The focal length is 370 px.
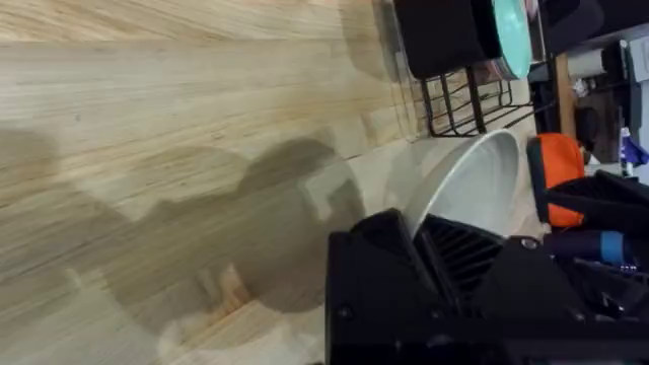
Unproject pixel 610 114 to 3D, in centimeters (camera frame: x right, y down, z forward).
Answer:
(145.0, -36.1, 184.7)

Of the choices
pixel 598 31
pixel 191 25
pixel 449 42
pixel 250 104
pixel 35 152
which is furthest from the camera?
pixel 598 31

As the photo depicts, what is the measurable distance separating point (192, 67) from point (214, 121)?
0.046 m

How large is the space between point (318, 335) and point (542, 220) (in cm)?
81.6

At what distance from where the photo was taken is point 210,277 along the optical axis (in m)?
0.303

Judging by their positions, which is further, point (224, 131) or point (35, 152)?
point (224, 131)

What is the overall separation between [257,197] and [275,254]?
0.192 feet

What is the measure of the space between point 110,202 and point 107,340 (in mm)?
93

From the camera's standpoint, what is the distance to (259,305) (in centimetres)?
33.4

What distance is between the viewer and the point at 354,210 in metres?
0.435

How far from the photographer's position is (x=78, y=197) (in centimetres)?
24.2

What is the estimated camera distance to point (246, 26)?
1.126ft

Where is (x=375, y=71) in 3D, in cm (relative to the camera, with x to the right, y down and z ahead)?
(7.1, -14.9, 48.1)

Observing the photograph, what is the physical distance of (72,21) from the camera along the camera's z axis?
9.65 inches

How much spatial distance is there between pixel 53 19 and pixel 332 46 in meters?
0.268

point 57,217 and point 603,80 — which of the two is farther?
point 603,80

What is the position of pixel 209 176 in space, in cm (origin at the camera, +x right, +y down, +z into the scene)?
(-9.3, -0.8, 30.8)

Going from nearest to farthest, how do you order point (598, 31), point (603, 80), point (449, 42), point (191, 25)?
1. point (191, 25)
2. point (449, 42)
3. point (598, 31)
4. point (603, 80)

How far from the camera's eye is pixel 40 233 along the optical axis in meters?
0.227

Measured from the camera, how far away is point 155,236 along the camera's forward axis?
275mm

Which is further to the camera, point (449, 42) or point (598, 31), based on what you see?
point (598, 31)

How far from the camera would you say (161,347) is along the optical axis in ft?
0.896

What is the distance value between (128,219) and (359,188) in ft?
0.849
